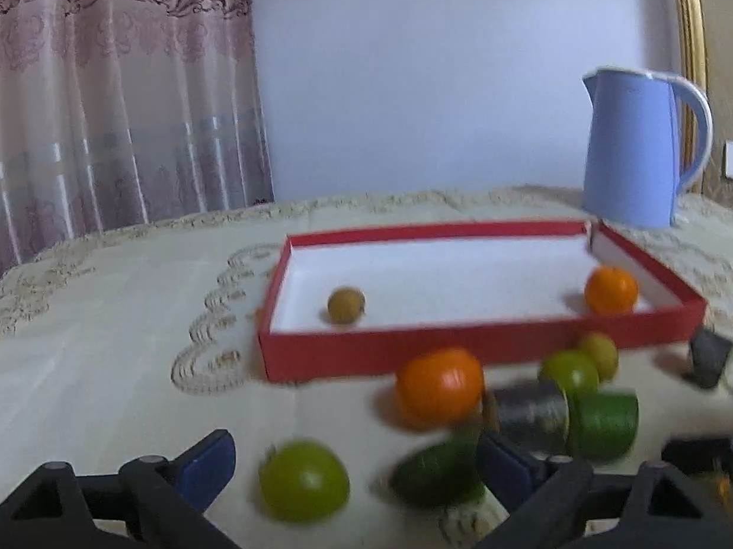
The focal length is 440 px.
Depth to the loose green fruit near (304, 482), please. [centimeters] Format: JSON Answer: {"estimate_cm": 15.7}
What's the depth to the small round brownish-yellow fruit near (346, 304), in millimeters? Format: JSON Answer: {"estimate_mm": 304}
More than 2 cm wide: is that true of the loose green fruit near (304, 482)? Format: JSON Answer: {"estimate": true}
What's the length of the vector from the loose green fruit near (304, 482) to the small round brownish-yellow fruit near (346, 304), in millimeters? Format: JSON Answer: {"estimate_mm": 165}
